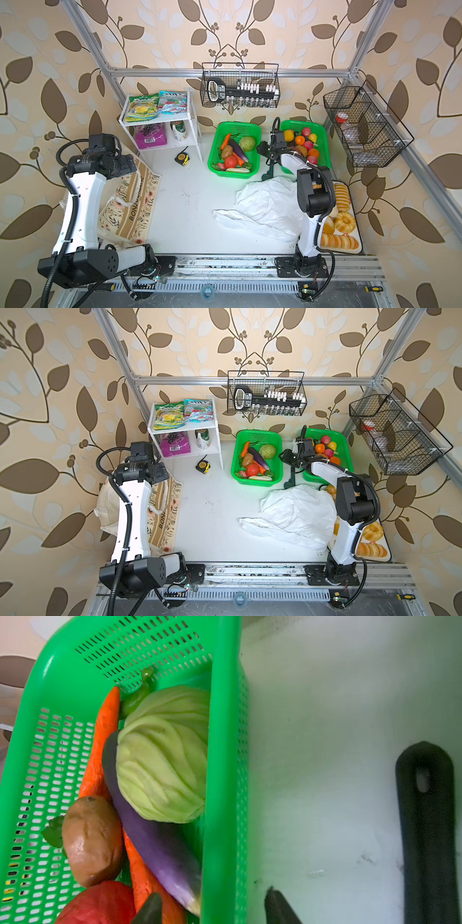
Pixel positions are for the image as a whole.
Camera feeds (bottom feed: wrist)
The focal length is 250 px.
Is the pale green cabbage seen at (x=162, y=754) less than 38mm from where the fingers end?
No.
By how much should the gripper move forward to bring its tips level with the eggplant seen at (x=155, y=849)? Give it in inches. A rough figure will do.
Approx. 3in.
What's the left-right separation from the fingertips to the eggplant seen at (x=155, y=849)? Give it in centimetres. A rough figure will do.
Left: 4cm.
